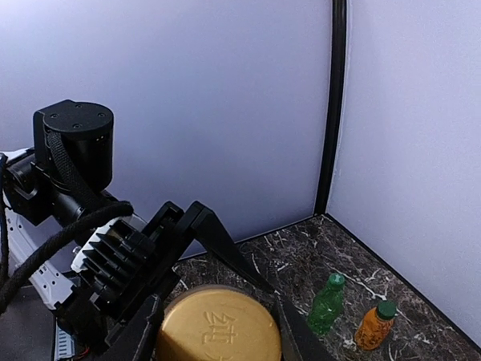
Considering only the gold cap located at x=212, y=322 and the bottle located at x=329, y=301, is the gold cap located at x=212, y=322 in the foreground or the background? Format: JSON
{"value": "the foreground"}
If the picture were gradually cropped from its left side, which of the gold cap located at x=212, y=322 or the bottle located at x=329, y=301 would survive longer? Format: JSON
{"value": "the bottle"}
If the bottle located at x=329, y=301 were nudged slightly leftward in the image, would it get farther sideways from the gold cap located at x=212, y=322? Format: JSON
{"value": "no"}
Would a student be correct in claiming the camera is closer to the bottle located at x=329, y=301 than to the gold cap located at x=212, y=322? Format: JSON
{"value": "no"}
